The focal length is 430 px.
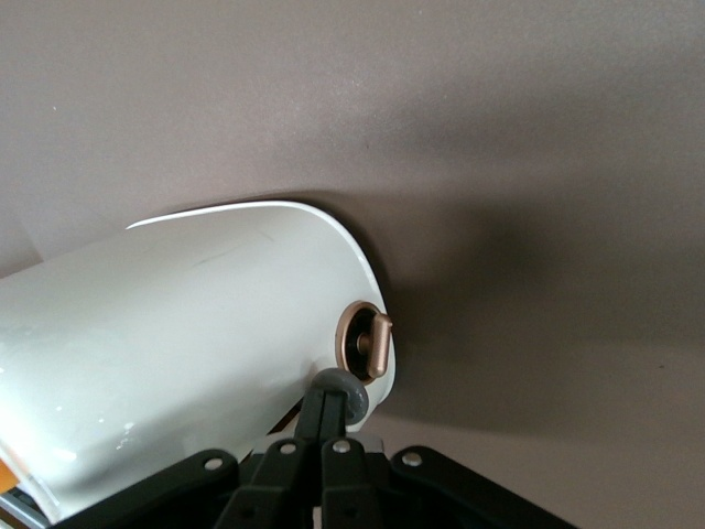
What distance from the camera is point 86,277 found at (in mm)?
163

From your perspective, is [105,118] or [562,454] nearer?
[562,454]

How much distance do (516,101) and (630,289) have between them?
0.088 meters

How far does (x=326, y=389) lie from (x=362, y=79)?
13.5 cm

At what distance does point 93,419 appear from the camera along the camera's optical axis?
0.392ft

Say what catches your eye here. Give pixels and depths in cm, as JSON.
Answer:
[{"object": "pale-grey button", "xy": [339, 388], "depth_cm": 15.9}, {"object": "copper-coloured dial", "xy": [367, 342], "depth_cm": 19.7}]

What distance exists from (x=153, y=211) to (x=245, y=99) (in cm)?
13.2

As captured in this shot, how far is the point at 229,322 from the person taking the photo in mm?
153

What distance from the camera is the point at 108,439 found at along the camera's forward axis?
4.71 inches

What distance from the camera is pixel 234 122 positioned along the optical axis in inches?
9.43

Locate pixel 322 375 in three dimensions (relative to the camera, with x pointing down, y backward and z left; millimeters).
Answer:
(42, -163, 14)

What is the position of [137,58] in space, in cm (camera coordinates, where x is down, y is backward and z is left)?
(-12.7, -25.8, 13.5)

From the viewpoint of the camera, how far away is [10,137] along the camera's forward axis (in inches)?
14.88

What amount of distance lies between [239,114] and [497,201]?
0.483 ft

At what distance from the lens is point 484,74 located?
16.6 centimetres

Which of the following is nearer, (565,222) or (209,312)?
(209,312)

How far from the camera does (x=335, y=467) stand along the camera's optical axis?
100 mm

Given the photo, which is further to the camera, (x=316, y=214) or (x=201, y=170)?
(x=201, y=170)
